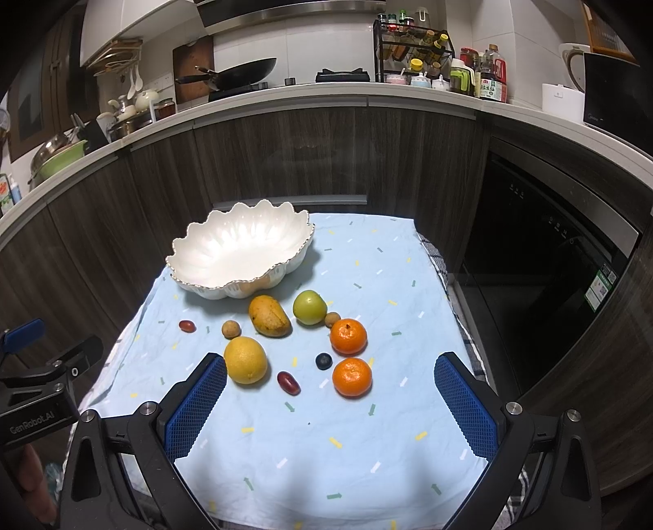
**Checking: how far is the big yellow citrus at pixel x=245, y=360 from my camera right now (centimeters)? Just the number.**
26.2

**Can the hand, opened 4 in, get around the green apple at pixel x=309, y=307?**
yes

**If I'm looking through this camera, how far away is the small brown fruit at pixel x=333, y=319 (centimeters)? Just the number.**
34.4

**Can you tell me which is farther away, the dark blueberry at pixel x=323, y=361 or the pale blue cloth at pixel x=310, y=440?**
dark blueberry

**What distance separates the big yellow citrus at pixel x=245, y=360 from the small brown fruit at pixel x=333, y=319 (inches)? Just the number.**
5.3

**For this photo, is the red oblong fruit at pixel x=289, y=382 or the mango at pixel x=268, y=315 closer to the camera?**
red oblong fruit

